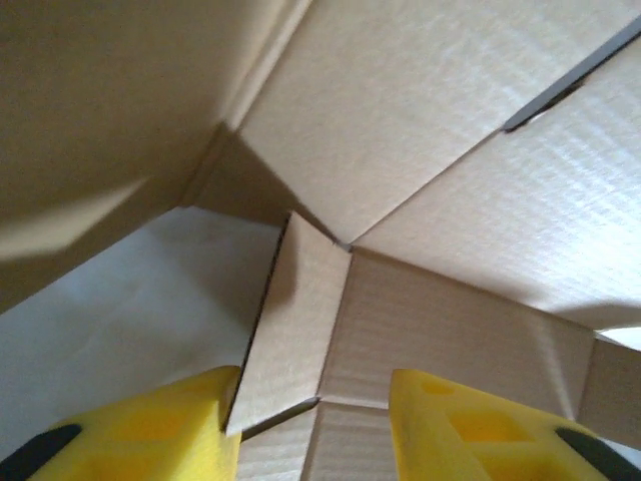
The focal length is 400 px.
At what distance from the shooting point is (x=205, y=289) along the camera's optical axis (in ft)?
0.344

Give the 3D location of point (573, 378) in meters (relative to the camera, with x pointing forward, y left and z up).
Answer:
(0.176, -0.117, -0.061)

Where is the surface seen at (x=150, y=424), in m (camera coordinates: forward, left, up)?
(0.071, 0.030, -0.033)

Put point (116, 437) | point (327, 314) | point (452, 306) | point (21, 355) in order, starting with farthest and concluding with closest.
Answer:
point (452, 306), point (327, 314), point (21, 355), point (116, 437)

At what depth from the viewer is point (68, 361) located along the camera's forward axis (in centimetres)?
9.0

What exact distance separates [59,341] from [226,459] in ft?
0.155

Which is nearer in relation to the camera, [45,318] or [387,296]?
[45,318]

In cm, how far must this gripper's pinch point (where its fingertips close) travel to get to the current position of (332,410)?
3.3

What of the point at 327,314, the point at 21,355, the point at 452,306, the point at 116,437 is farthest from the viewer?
the point at 452,306

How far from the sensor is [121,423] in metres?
0.067

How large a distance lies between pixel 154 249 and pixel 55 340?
0.030 metres

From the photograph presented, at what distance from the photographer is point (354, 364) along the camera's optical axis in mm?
124

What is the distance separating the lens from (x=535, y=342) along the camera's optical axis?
166 mm

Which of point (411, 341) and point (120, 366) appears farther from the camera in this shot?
point (411, 341)

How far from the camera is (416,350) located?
135 millimetres

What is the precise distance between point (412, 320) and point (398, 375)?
0.162 feet

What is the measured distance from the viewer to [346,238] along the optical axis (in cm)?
11.9

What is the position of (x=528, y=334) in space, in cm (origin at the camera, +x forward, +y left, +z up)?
(16.3, -9.0, -3.8)

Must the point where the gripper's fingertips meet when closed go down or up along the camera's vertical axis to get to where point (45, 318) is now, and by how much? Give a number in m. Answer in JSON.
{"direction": "up", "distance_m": 0.017}

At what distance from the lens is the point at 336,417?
12.2 centimetres

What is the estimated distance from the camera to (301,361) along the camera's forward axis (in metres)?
0.106

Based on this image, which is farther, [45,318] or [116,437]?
[45,318]

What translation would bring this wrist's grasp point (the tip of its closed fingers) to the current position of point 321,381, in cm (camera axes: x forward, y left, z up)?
(2.4, -0.1, -0.7)

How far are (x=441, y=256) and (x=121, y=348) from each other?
9.5 centimetres

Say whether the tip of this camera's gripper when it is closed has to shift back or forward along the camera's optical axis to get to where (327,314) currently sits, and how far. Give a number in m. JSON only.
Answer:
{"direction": "forward", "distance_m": 0.022}
